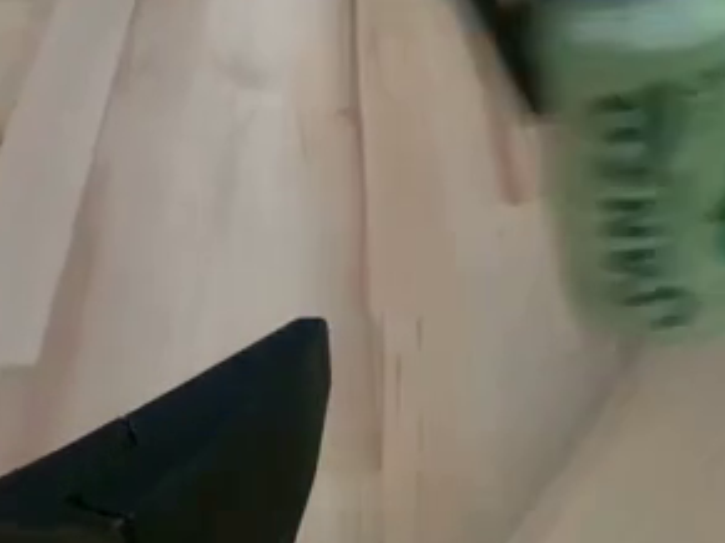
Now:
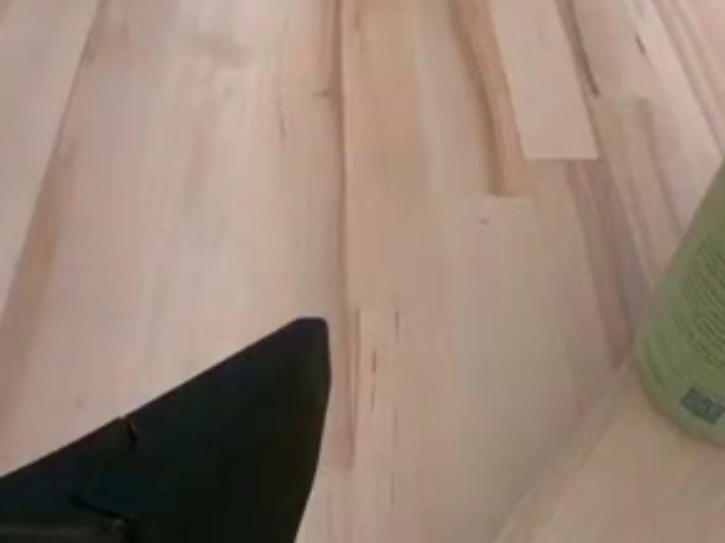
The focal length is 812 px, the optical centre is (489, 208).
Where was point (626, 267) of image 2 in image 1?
hidden
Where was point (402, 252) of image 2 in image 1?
[421, 261]
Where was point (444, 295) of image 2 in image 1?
[463, 300]
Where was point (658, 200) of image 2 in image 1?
hidden
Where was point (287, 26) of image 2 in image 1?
[305, 48]
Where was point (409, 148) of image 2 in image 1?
[426, 161]
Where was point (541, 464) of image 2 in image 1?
[561, 459]
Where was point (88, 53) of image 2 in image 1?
[117, 82]
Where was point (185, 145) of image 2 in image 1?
[212, 166]
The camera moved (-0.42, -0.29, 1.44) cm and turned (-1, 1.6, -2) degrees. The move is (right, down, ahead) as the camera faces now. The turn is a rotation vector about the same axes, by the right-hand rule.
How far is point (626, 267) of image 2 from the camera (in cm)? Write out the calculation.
Match in image 1: hidden, so can't triangulate
Estimated depth: about 39.0 cm
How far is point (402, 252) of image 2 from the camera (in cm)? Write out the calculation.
Match in image 1: (421, 261)
Lens distortion: small
With the camera's turn undone = (421, 261) rotated by (1, -1.6, 2) degrees = (397, 244)
Parallax in y = 244 - 252 = -8 px, too small to triangulate
Estimated depth: about 37.6 cm
